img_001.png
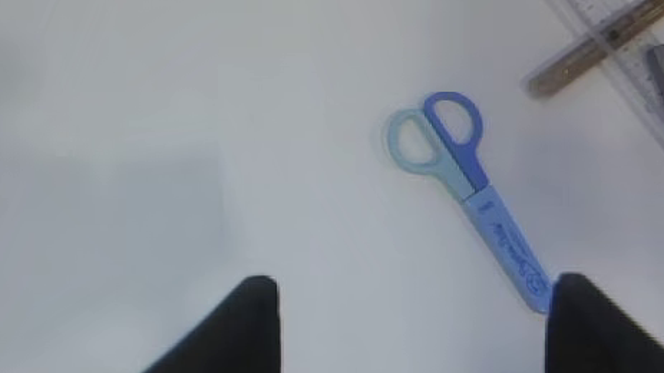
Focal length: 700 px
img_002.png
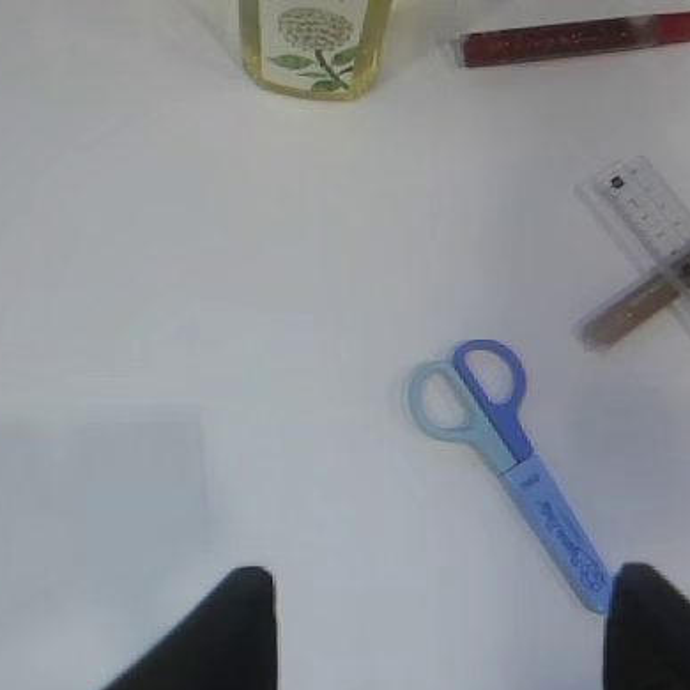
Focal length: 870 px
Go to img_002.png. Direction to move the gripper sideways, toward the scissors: right.
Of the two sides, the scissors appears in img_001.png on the right.
